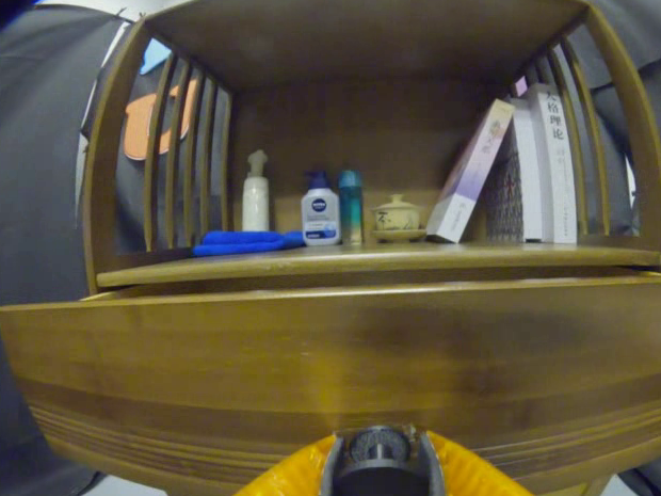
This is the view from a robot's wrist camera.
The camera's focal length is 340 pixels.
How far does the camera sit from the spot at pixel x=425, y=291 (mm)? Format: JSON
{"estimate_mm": 127}
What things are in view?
wooden shelf, drawer, bottles, blue cloth, lidded cup, books
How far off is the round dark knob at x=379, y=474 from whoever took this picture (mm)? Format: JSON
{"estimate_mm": 88}
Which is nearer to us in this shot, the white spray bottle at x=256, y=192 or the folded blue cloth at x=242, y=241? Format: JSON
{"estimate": "folded blue cloth"}
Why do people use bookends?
They keep a row of books standing upright so they don't fall over.
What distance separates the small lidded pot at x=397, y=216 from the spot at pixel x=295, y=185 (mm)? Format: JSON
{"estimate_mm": 209}
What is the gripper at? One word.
Knob
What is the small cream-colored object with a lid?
a lidded tea cup
